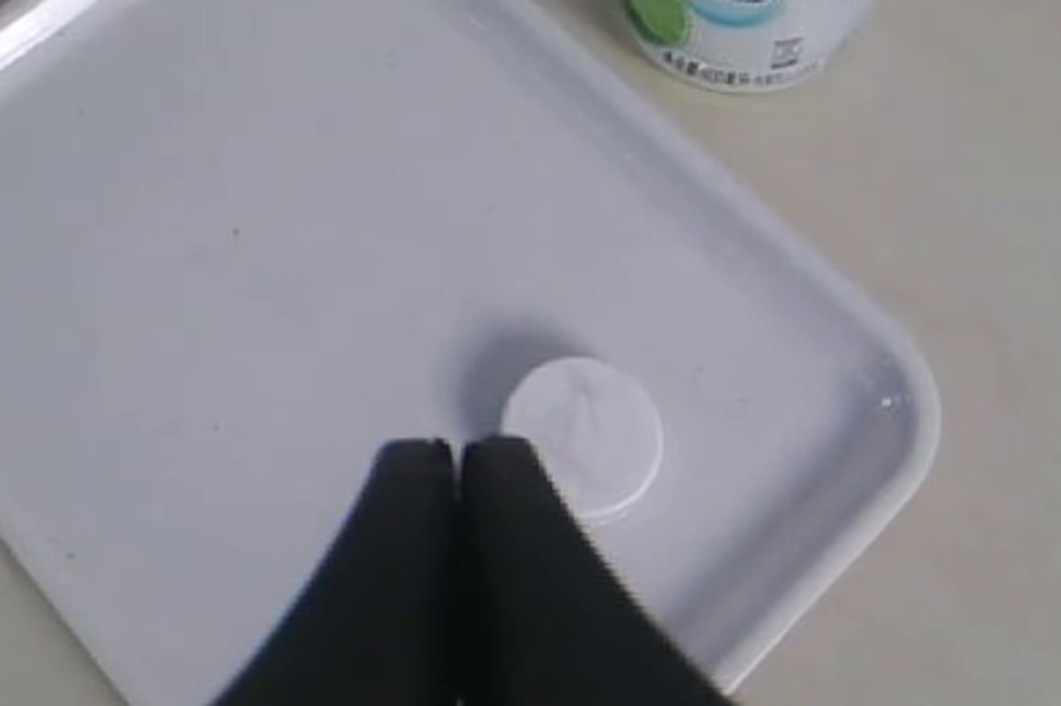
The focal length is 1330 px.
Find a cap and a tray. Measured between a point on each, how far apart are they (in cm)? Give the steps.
Cap: pixel (580, 434), depth ≈ 33.0 cm
Tray: pixel (123, 252), depth ≈ 35.9 cm
Offset in the image plane ≈ 12.7 cm
Depth offset = 35.9 - 33.0 = 2.9 cm
Straight-line distance = √(offset in the image plane² + depth offset²) = √(12.7² + 2.9²) = 13.0 cm
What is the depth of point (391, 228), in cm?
36.0
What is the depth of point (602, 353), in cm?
34.5
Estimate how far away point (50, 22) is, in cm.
38.7
